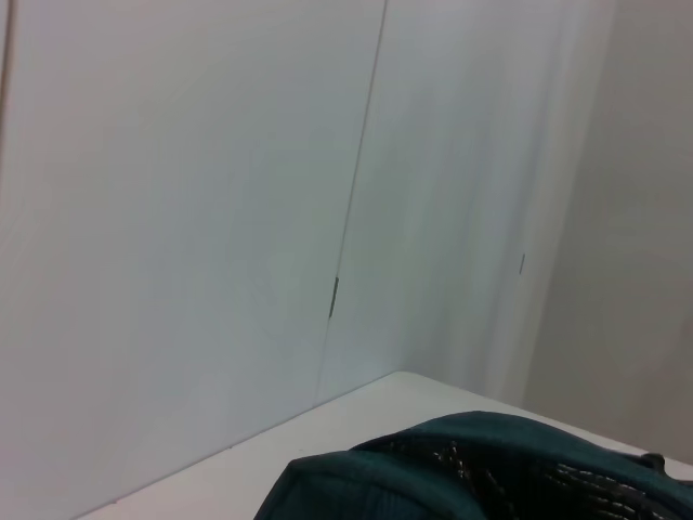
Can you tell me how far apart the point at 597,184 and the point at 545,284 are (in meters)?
0.244

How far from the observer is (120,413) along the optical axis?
0.454 meters

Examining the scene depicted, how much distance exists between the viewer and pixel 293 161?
21.36 inches

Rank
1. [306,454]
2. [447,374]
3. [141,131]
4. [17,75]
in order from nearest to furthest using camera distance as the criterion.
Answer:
[17,75] → [141,131] → [306,454] → [447,374]

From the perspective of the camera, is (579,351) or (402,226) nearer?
(402,226)

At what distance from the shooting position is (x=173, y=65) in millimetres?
409

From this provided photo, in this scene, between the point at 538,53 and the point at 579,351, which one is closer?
the point at 538,53

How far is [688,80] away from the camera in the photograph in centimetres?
135.5

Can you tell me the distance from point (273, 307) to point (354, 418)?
0.642ft

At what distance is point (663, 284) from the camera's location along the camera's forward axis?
140.9 centimetres

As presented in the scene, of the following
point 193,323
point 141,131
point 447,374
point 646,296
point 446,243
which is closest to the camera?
point 141,131

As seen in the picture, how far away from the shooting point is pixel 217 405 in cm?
54.8

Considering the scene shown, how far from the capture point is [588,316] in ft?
4.872

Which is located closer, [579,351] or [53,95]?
[53,95]

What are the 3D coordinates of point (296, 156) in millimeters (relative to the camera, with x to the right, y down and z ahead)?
(-35, -88, 544)

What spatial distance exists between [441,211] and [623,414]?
896 mm

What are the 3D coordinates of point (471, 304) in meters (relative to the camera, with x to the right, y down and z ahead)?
(0.211, 0.067, 1.053)

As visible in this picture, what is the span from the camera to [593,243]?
1.466 meters

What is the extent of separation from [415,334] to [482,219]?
0.221 metres

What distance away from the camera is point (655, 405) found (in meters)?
1.439

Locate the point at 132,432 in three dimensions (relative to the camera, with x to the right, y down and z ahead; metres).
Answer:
(-0.146, 0.120, 0.470)

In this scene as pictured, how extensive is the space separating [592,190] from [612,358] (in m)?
0.374

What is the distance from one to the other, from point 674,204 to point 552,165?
319 mm
